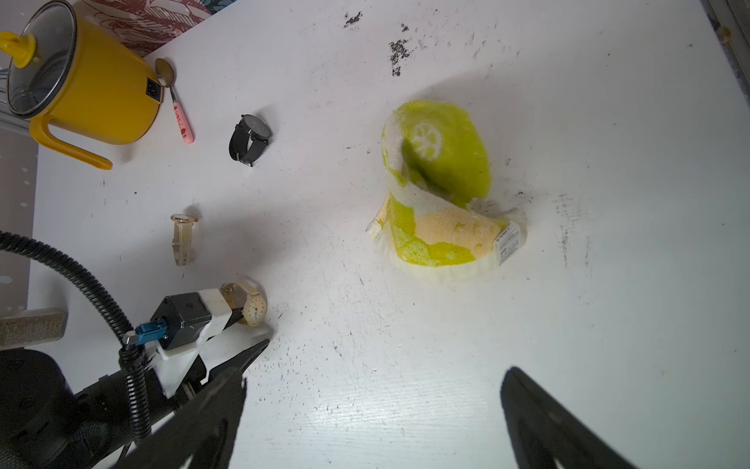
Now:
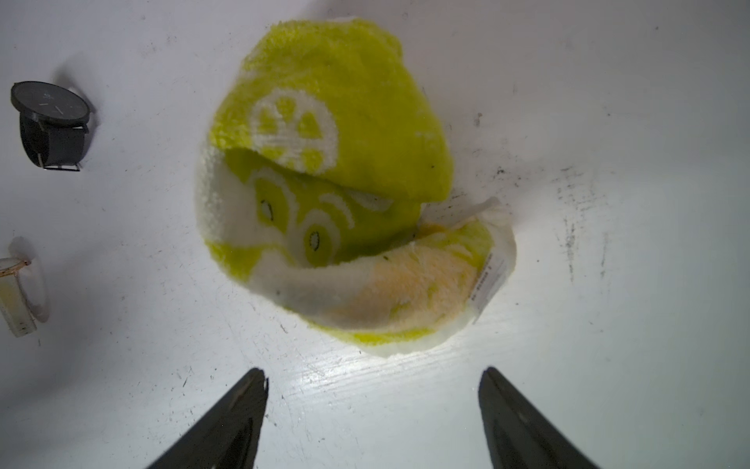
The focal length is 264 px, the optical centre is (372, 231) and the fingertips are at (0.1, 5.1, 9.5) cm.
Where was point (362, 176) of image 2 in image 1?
[445, 168]
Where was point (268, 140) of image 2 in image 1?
[418, 138]
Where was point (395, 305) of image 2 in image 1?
[458, 223]
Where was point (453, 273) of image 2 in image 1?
[487, 223]
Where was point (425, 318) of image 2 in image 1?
[470, 240]
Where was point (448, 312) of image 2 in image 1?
[483, 244]
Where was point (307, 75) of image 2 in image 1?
[431, 120]
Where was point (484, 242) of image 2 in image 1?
[506, 220]
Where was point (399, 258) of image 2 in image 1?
[460, 207]
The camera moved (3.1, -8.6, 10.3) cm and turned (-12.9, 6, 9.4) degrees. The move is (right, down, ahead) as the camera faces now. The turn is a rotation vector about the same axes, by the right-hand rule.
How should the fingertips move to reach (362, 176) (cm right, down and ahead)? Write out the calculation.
Same point in image 1: (445, 168)
Lens distortion: small, but non-square pixels can throw off triangulation
Estimated depth ~ 10.4 cm
Right of the camera ~ -0.4 cm
Down from the camera ~ -2.0 cm
From the fingertips = (right, down, depth) - fingertips = (-0.4, -2.0, 10.4) - (0.1, 5.1, 9.5) = (-0.5, -7.1, 0.9) cm
Between the fingers? no
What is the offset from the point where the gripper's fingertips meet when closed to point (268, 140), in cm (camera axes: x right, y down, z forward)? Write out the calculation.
Same point in image 1: (418, 138)
Lens distortion: small
Without the rotation = (418, 138) rotated by (12.9, -6, -9.4) degrees = (371, 61)
Shift in x = 371 - 268 = 103 px
Pixels from centre = 371 - 372 = -1 px
Depth = (focal length * move right - pixels from centre * move ahead) / shift = (264 * 3.1 - (-1) * 10.3) / 103 = (818.4 - (-10.3)) / 103 = 828.7 / 103 = 8.0 cm
Right of the camera ~ -3.2 cm
Down from the camera ~ -2.6 cm
From the fingertips = (right, down, depth) - fingertips = (-3.2, -2.6, 8.0) - (0.1, 5.1, 9.5) = (-3.3, -7.7, -1.5) cm
Between the fingers? no
